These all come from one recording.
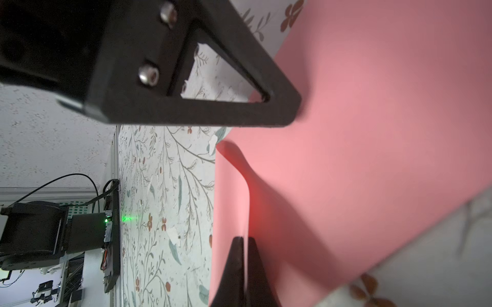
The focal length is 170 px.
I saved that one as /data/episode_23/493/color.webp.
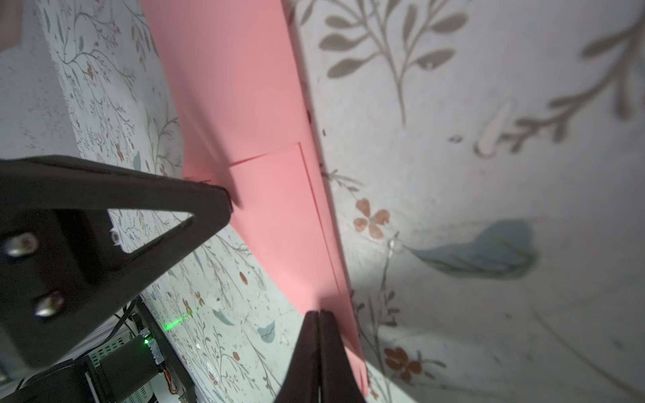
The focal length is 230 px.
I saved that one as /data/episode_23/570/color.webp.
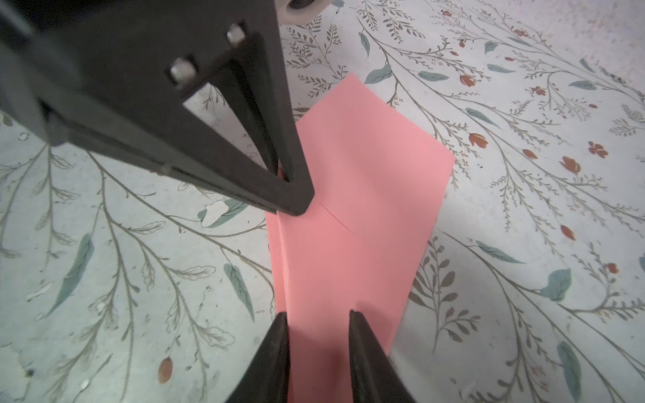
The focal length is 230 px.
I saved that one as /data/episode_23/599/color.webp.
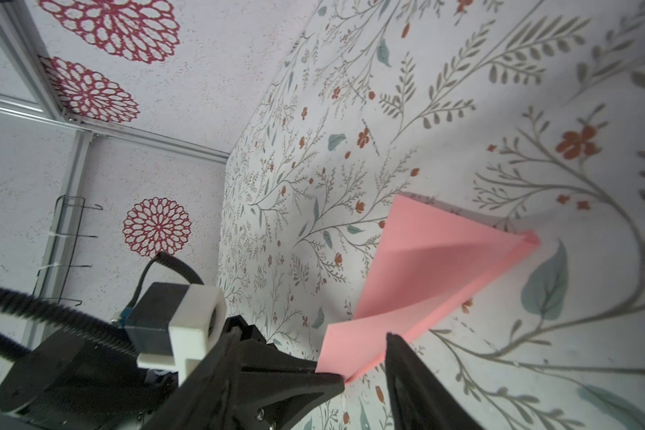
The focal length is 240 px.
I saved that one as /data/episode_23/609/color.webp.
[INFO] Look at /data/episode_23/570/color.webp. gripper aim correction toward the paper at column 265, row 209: left by 2.3 cm, up by 3.8 cm
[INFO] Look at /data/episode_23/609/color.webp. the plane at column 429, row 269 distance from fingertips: 9.7 cm
